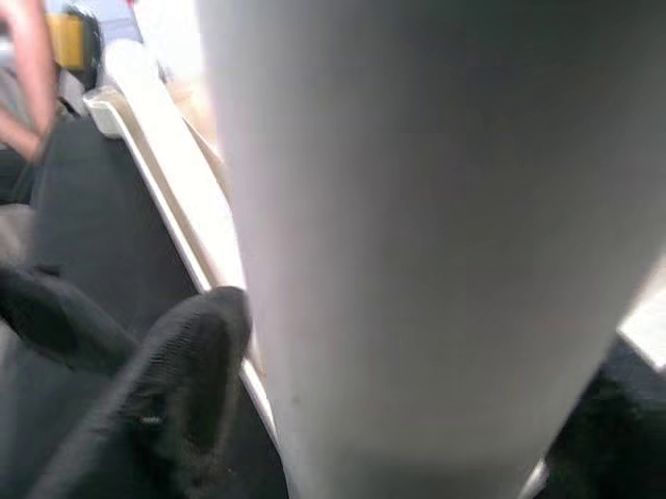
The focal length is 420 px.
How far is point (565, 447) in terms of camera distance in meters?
0.07

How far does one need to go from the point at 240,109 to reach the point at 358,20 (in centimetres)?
2.0

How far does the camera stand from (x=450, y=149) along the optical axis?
0.150 feet

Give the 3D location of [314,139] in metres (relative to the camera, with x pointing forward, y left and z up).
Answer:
(0.050, 0.003, 0.013)

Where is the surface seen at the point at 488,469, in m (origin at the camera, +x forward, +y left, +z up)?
(0.064, -0.023, -0.033)

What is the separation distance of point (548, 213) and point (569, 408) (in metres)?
0.03

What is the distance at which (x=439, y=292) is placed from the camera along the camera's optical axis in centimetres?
5.4

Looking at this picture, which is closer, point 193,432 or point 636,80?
point 636,80

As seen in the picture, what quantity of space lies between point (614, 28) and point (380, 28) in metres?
0.02

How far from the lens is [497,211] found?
4.8 centimetres

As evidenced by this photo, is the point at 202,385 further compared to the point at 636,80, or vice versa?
the point at 202,385

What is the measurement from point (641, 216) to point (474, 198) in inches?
0.83

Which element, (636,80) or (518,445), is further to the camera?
(518,445)

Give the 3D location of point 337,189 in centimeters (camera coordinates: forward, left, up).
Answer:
(5.1, 0.0, 0.7)

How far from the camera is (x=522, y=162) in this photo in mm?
45

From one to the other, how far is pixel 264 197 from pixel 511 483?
57 millimetres

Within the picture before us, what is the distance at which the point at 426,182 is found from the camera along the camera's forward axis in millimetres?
48

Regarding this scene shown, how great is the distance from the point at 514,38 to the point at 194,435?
6.7 centimetres

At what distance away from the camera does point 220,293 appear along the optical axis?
3.33 inches

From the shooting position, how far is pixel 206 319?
0.07 metres

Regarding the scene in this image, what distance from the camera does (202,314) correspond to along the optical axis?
0.07 m
